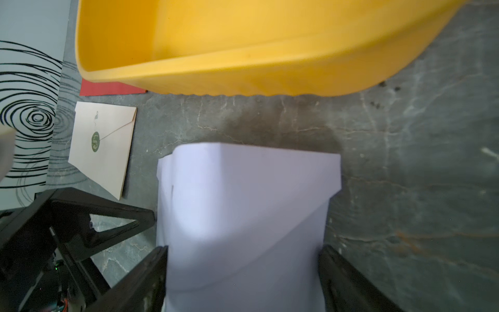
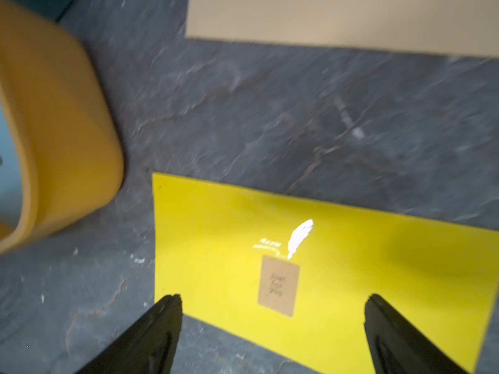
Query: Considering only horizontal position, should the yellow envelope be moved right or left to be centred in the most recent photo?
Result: Left
